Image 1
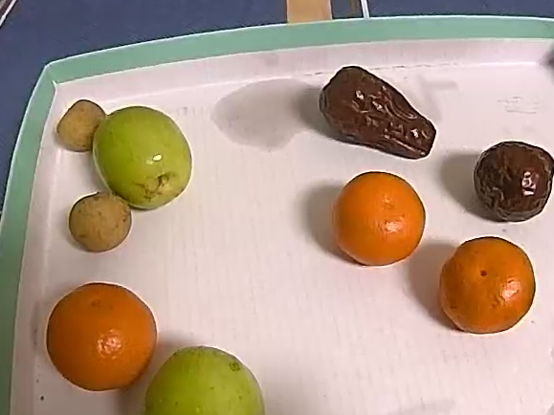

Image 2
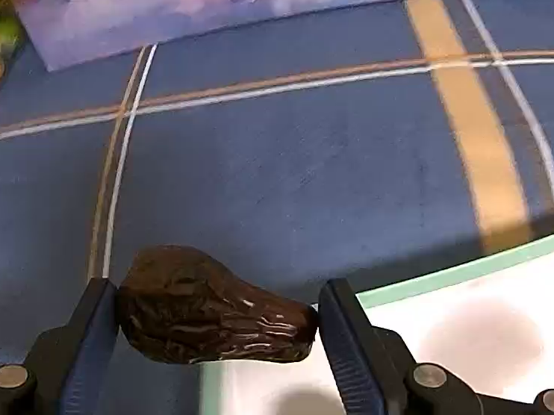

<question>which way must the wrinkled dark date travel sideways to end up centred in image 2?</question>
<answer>Right</answer>
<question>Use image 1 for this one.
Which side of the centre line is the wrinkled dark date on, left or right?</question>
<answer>Right</answer>
